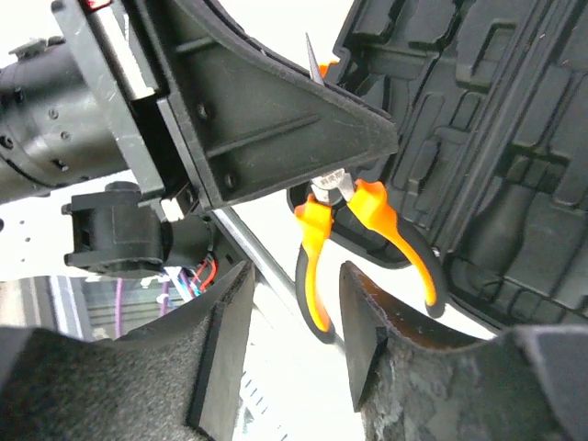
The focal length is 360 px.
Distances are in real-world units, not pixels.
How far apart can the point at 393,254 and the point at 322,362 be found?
12.6 cm

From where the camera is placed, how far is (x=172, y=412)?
2.44 inches

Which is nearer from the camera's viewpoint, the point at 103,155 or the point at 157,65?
the point at 157,65

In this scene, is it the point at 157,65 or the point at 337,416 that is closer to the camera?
the point at 157,65

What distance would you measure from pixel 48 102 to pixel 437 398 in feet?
0.528

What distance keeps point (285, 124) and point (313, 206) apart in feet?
0.141

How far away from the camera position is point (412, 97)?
29.0 cm

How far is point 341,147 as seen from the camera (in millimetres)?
153

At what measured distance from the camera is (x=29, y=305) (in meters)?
0.575

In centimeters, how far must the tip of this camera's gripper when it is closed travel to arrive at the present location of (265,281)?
24.0

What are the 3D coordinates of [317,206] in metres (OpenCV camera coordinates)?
(0.010, -0.009, 0.171)

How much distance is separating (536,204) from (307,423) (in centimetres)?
27.0

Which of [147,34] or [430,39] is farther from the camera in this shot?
[430,39]

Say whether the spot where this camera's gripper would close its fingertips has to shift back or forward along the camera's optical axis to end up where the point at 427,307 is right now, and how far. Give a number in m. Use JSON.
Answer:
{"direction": "forward", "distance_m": 0.045}

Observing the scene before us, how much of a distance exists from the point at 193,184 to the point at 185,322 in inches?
2.93

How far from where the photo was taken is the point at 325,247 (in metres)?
0.342

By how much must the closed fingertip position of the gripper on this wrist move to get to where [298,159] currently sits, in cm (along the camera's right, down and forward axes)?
(0.1, -4.7, 0.6)

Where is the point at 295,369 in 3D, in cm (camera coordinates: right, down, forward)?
(-0.2, 14.2, 35.1)

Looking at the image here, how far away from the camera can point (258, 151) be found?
0.502 ft

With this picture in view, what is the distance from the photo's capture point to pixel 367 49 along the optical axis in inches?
12.43

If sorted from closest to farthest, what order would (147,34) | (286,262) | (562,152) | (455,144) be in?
(147,34)
(562,152)
(455,144)
(286,262)

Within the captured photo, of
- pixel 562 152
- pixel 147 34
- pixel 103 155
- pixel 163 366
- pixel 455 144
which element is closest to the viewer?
pixel 163 366

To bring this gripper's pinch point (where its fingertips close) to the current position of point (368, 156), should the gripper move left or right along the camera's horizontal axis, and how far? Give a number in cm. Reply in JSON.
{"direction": "right", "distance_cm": 3.1}

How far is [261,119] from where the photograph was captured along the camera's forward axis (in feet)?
0.481

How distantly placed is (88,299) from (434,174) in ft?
1.992

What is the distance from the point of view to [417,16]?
276mm

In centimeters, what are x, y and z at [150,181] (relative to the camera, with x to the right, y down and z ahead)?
(-5.5, -1.6, 13.5)
